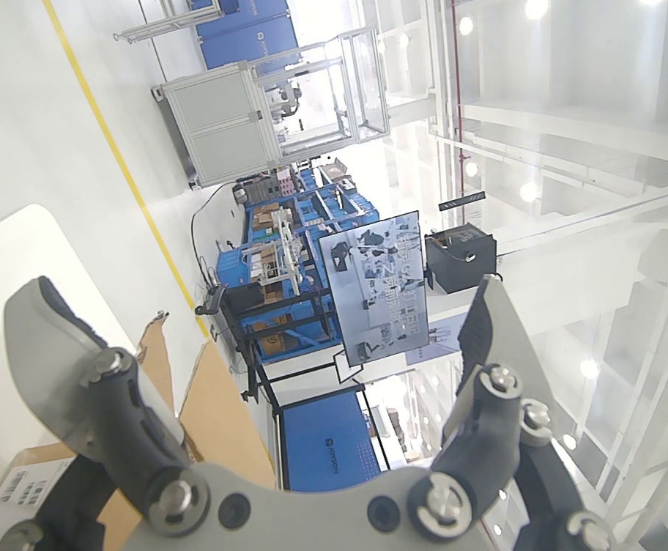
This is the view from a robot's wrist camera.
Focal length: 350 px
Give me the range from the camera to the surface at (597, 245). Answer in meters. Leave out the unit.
4.31

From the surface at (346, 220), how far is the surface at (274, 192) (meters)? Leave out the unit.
2.04

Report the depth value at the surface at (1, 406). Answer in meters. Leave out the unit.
0.30

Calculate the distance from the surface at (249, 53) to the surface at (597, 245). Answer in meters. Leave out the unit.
6.24

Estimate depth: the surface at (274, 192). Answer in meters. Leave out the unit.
6.37

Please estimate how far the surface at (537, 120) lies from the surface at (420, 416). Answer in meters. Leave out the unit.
5.17

